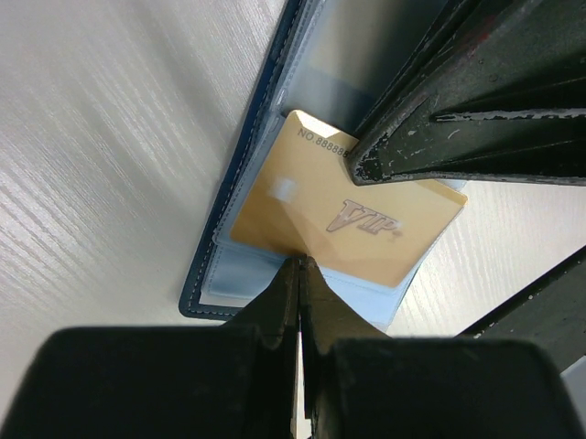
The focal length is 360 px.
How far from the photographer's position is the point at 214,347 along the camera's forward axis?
1.30 inches

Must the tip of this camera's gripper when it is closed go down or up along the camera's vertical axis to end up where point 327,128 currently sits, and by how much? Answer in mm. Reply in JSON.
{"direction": "up", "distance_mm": 50}

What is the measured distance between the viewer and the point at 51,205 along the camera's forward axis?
0.110 meters

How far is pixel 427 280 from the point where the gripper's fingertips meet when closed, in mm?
81

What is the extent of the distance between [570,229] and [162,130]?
9.45 inches

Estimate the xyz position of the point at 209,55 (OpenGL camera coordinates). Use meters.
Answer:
(-0.027, 0.050, -0.108)

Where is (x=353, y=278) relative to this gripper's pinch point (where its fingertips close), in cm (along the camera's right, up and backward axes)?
(2.4, -0.7, -0.9)

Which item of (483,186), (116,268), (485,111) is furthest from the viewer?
(483,186)

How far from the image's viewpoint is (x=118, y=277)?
0.421 ft

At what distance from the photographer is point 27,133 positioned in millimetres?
100

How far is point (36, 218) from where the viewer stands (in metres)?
0.110

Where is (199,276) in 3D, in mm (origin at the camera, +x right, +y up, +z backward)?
(-38, -22, -138)

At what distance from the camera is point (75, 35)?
0.094 m

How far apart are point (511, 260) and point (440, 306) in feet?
0.170

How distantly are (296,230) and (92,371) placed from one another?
10.9 cm

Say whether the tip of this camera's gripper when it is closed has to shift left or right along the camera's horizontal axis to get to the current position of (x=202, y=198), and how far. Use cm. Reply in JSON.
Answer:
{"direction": "left", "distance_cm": 3.5}

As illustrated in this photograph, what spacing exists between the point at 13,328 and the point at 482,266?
22.0cm

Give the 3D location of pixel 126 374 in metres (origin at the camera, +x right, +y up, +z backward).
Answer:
(-0.015, -0.014, -0.031)

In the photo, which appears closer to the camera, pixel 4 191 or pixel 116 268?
pixel 4 191

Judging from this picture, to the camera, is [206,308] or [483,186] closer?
[206,308]

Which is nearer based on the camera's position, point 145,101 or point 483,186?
point 145,101

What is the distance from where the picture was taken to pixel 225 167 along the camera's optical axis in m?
0.125

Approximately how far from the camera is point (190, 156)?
0.391 feet

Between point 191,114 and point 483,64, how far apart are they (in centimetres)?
8.5

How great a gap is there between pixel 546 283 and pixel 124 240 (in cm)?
25.6

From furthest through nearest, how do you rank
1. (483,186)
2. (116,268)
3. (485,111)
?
(483,186) > (116,268) > (485,111)

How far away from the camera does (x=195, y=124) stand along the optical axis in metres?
0.115
